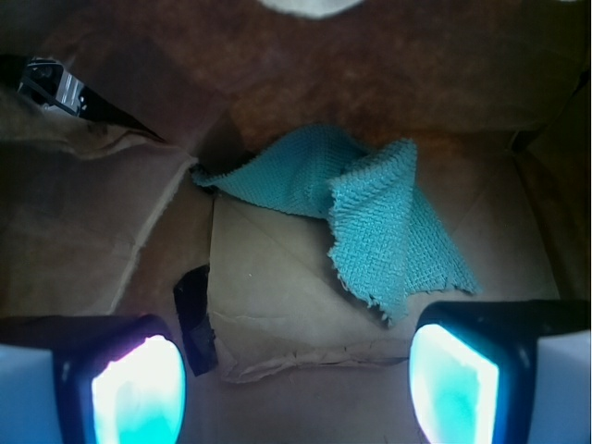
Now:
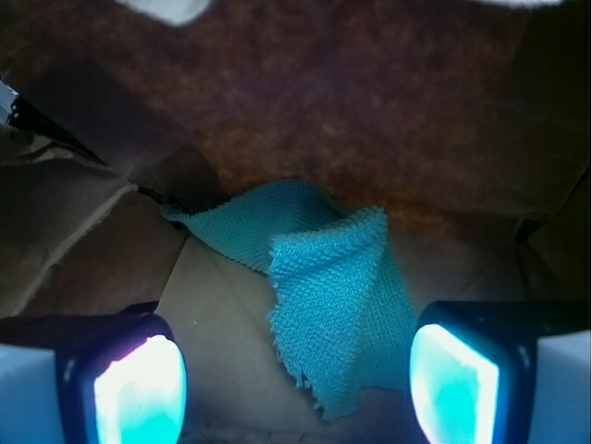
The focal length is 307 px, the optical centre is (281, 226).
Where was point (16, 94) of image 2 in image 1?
[81, 85]
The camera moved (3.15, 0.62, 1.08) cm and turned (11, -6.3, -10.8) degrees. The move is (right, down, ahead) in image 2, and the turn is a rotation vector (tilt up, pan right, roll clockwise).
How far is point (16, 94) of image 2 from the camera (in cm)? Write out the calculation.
In image 1: (81, 85)
Lens distortion: too large to triangulate
Depth ≈ 6.8 cm
